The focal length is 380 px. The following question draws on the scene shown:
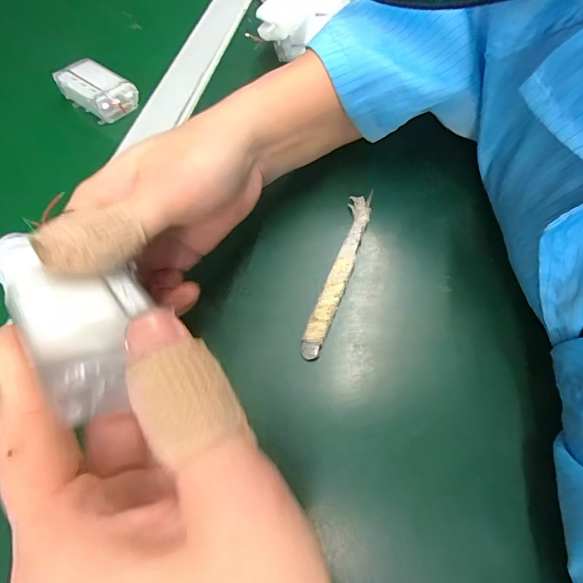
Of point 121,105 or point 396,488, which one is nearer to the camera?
point 396,488

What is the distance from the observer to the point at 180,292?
0.646ft

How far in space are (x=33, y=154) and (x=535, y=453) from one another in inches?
26.81

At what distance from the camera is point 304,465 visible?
325mm

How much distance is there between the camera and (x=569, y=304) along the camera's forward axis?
16.8 cm

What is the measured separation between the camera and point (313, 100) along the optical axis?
0.705ft

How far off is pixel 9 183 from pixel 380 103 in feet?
1.860

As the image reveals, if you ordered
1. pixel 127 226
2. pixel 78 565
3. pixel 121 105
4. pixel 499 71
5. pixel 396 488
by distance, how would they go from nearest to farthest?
pixel 78 565, pixel 127 226, pixel 499 71, pixel 396 488, pixel 121 105

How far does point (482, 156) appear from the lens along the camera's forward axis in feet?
0.814

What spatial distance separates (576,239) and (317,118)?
0.491 feet

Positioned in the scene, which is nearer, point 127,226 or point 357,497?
point 127,226

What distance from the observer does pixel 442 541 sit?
9.84 inches

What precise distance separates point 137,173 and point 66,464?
110 millimetres

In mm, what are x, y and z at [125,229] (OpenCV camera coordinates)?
(-61, -23, 146)

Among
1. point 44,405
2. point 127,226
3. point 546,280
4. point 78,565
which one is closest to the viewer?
point 78,565

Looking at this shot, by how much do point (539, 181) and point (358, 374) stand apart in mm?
222

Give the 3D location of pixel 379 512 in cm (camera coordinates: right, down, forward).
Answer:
(6.5, 16.1, 28.3)

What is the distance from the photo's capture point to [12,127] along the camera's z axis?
20.76 inches

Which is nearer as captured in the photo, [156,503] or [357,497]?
[156,503]

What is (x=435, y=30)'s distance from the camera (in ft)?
0.702

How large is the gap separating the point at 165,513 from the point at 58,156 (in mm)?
616

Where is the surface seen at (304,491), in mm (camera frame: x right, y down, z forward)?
(11, 158, 312)

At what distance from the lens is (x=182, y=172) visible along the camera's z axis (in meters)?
0.159
